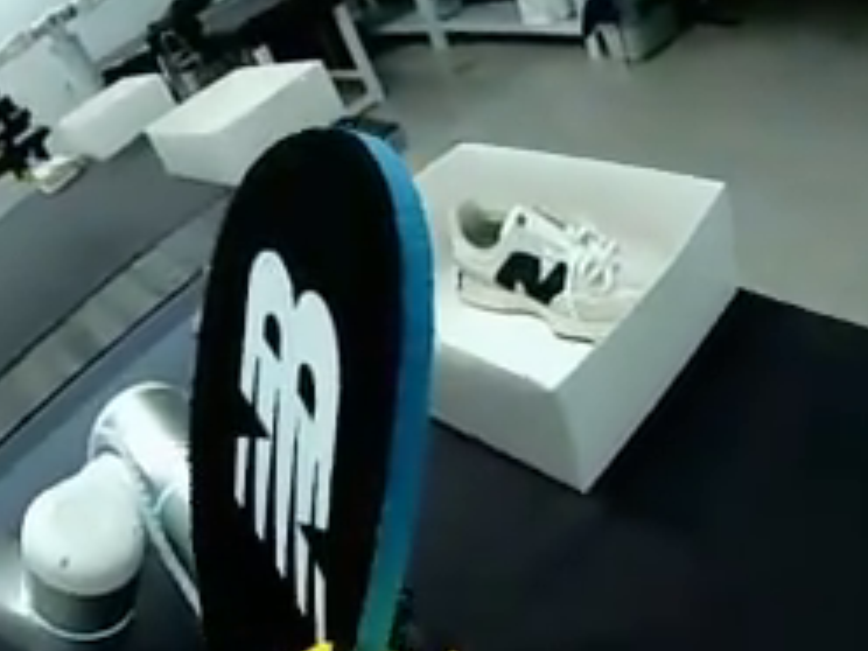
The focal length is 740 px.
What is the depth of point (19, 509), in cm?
105.9
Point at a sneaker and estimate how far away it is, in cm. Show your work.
Location: (547, 267)
Opposite edges: (526, 312), (557, 219)
Size in pixels = √((557 - 526)² + (312 - 219)²) = 98 px
Actual size ≈ 11.0 cm
Distance = focal length · actual size / size in pixels = 740 · 11.0 / 98 = 83.1 cm
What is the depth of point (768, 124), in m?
2.252
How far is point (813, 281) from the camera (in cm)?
168.4
